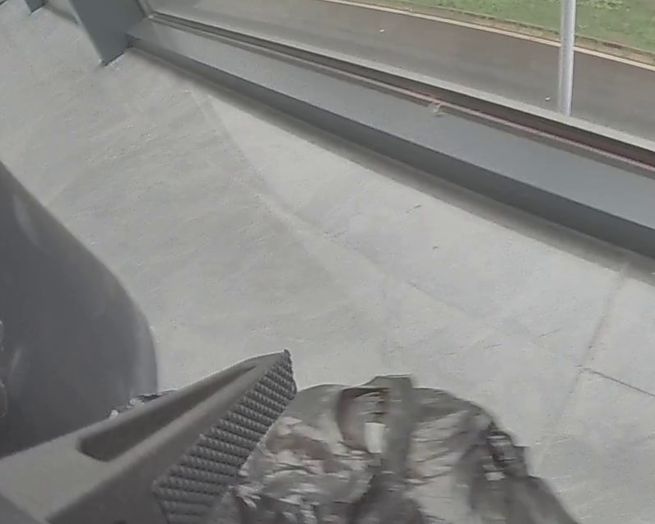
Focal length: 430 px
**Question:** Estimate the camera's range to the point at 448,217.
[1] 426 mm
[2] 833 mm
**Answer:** 1

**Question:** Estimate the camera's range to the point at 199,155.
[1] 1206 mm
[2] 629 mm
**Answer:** 2

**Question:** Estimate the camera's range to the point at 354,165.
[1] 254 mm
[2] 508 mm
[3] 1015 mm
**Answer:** 2

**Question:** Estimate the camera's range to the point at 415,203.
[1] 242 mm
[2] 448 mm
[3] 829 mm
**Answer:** 2

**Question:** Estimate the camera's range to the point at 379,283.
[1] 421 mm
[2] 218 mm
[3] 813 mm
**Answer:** 1

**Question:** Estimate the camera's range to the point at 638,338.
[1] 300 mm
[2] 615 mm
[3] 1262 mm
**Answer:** 1

